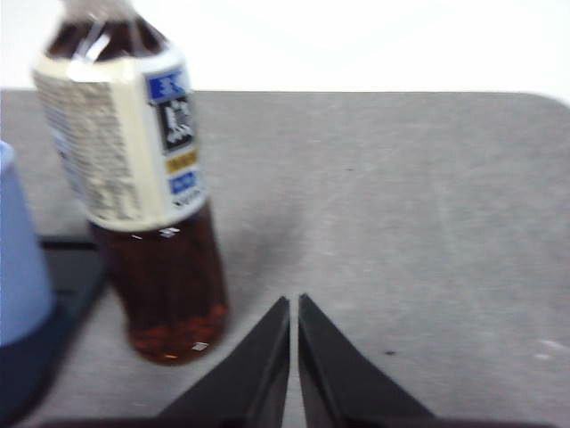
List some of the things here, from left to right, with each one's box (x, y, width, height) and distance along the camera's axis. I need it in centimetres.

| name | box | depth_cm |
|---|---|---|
| blue cup | [0, 142, 54, 205] | 24.2 |
| black tray | [0, 237, 105, 189] | 23.3 |
| brown bottle | [34, 0, 193, 363] | 15.9 |

